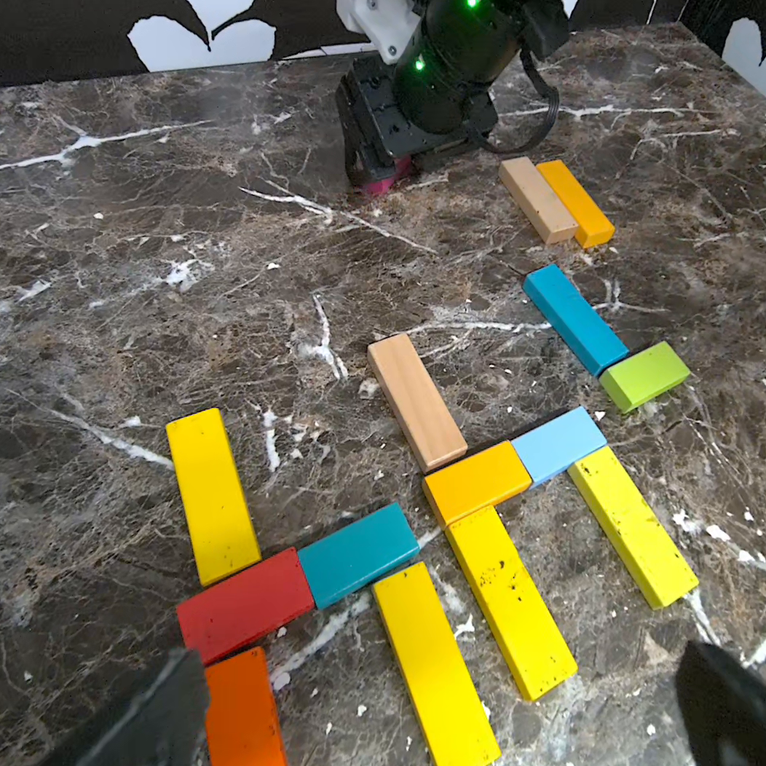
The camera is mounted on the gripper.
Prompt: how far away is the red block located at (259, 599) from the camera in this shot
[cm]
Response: 24.3 centimetres.

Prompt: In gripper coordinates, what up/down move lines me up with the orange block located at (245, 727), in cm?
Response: Down by 13.7 centimetres.

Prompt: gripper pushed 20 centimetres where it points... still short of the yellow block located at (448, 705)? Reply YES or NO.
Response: NO.

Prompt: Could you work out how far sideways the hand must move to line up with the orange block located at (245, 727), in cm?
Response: Left by 8.4 centimetres.

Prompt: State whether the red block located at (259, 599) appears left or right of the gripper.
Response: Left.

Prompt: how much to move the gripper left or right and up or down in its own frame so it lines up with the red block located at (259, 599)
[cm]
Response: Left by 8.6 centimetres, then down by 10.9 centimetres.

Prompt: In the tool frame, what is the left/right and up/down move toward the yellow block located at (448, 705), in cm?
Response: Right by 0.7 centimetres, then down by 14.4 centimetres.

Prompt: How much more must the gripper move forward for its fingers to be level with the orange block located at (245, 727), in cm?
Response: 6.9 centimetres.

